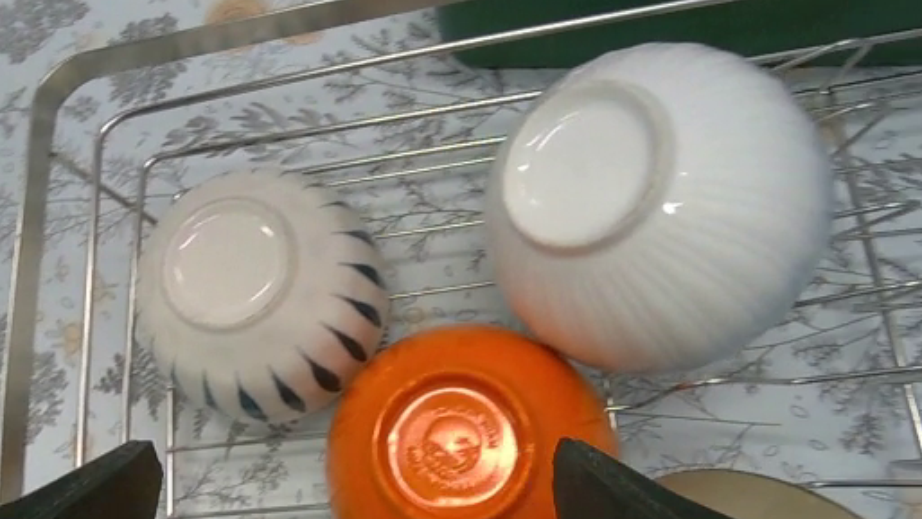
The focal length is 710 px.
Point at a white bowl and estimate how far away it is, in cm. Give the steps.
Position in the image: (660, 193)
Opposite edges: (486, 207), (833, 207)
Size in pixels = 833 - 486 = 347 px
Actual size ≈ 10.6 cm
Distance from the camera = focal length * actual size / size in pixels = 710 * 10.6 / 347 = 21.7 cm
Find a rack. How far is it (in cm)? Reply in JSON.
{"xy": [408, 162], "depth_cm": 35.8}
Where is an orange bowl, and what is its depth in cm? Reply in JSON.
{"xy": [450, 426], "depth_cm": 23.7}
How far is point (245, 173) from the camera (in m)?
0.291
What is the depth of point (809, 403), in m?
0.291
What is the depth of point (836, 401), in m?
0.289
